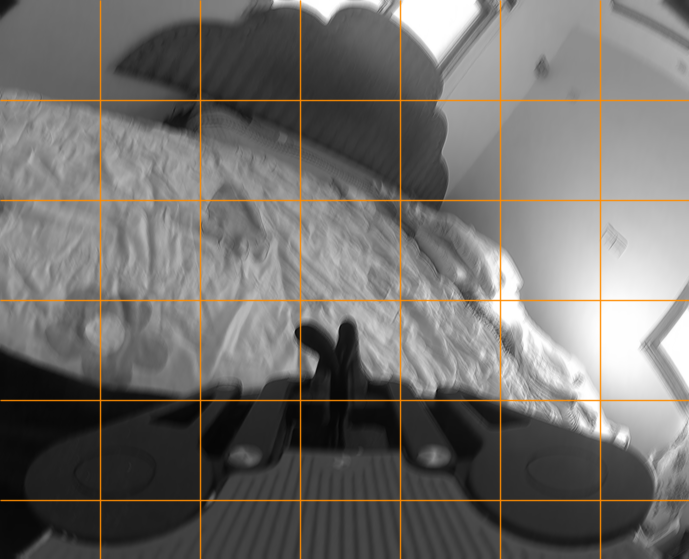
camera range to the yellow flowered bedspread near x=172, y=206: 35.4 centimeters
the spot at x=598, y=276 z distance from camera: 145.2 centimeters
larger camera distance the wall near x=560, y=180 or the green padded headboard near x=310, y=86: the wall
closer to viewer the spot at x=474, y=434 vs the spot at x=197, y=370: the spot at x=474, y=434
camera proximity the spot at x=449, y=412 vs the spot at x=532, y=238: the spot at x=449, y=412
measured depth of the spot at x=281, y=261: 41.7 centimeters
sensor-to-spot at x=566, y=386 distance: 70.1 centimeters
